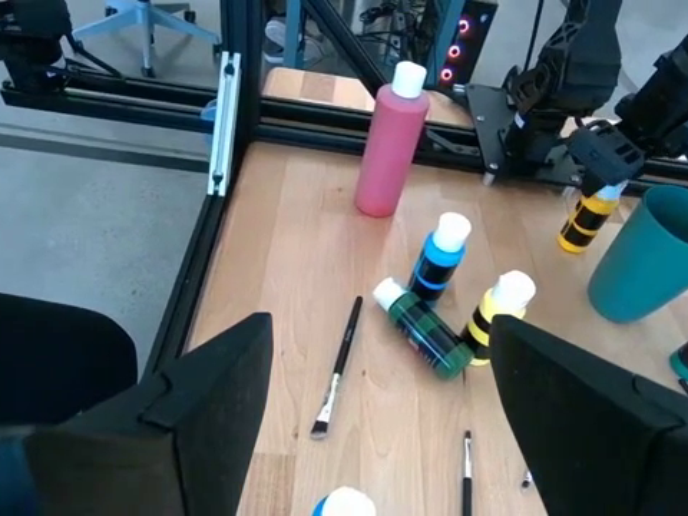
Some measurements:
Report the depth value at the cup @ (654, 258).
Answer: 15.5 inches
How much distance separates the camera from the spot at (508, 53)?
Answer: 110.8 inches
How far is the spot at (508, 53) to the cup @ (654, 258)?
Answer: 111.0 inches
Depth to the spot at (506, 377), please.
Answer: 3.9 inches
Give me the difference in range between the spot at (108, 273) and the spot at (488, 201), the first being farther.
Answer: 33.0 inches
Let me know the depth of the spot at (314, 138).
Answer: 22.5 inches
Which of these two is further from the camera: the spot at (595, 101), the spot at (397, 46)?
Answer: The spot at (397, 46)
Calculate the distance from the spot at (314, 138) to the spot at (488, 201).
Answer: 8.8 inches
